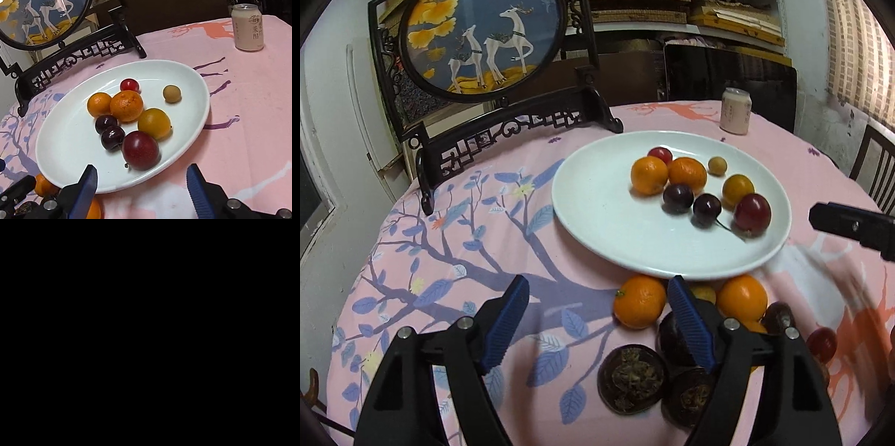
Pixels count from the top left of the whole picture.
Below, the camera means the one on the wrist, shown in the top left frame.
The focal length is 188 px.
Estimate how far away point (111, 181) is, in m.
0.19
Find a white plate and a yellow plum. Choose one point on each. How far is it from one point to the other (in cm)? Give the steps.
White plate: at (61, 146), depth ≈ 26.2 cm
Yellow plum: at (155, 124), depth ≈ 20.1 cm
Offset across the image ≈ 14.1 cm
Depth offset = 26.2 − 20.1 = 6.1 cm
Total distance = √(offset across the image² + depth offset²) = √(14.1² + 6.1²) = 15.4 cm
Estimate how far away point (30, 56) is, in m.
1.31
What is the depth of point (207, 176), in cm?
17.1
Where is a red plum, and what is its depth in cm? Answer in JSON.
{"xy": [140, 150], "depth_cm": 17.6}
